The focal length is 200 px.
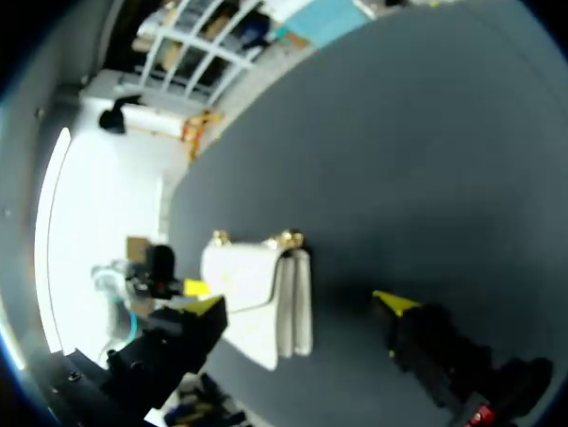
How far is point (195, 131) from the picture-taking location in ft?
9.375

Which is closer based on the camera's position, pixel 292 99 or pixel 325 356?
pixel 325 356

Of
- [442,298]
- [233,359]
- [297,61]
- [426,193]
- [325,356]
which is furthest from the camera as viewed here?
[297,61]

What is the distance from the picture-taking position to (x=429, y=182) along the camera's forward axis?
5.37 inches

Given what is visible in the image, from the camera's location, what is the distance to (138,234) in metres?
2.040

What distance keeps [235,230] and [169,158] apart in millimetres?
2836

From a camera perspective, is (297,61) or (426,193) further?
(297,61)

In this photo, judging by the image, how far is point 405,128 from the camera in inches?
6.15

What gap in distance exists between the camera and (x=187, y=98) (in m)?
2.694

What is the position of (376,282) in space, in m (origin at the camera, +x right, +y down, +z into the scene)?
(0.084, 0.063, 0.161)

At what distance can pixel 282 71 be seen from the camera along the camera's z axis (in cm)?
169.2

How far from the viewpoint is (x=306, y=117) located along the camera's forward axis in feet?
0.852

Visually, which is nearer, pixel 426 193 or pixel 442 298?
pixel 442 298

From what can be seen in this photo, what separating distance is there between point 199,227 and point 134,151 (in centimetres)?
263.2

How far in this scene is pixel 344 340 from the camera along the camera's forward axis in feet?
0.562

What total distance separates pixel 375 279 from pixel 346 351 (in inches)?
3.43

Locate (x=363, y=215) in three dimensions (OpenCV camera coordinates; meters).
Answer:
(0.076, 0.002, 0.181)

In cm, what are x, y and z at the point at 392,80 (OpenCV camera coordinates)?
(11.9, -15.2, 16.6)

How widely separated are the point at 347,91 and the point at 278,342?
30.0 cm

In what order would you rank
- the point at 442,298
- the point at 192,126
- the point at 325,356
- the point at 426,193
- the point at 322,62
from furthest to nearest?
the point at 192,126
the point at 322,62
the point at 325,356
the point at 426,193
the point at 442,298

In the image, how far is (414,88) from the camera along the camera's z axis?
0.147 meters

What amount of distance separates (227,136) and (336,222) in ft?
1.217

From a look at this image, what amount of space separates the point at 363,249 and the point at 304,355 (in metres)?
0.154
